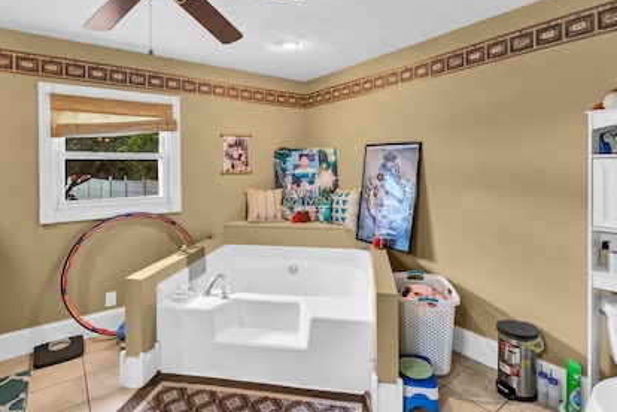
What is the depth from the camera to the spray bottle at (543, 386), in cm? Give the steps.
Edges: (542, 363), (542, 404)
True size across the line of sight: about 26.1 cm
Size in the image = 404 - 363 = 41 px
Focal length: about 350 px
Distance = focal length * true size / size in the image = 350 * 26.1 / 41 = 222.8 cm
